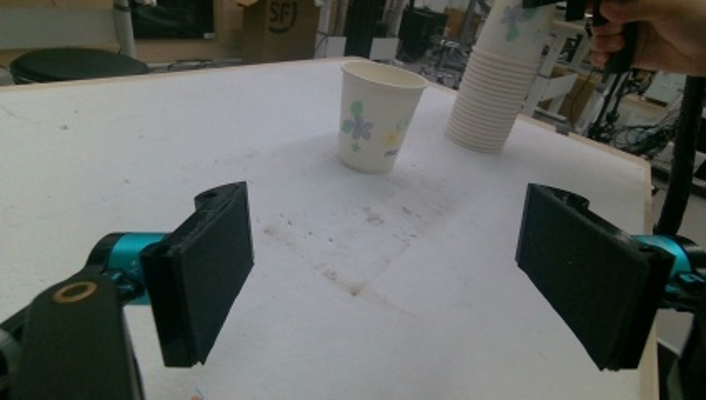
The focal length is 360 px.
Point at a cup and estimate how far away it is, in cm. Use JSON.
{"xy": [380, 94], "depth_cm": 27.4}
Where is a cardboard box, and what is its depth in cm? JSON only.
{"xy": [280, 20], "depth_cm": 242.6}
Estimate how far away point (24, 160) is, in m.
0.25
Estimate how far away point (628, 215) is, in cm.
34.9
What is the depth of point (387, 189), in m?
0.30
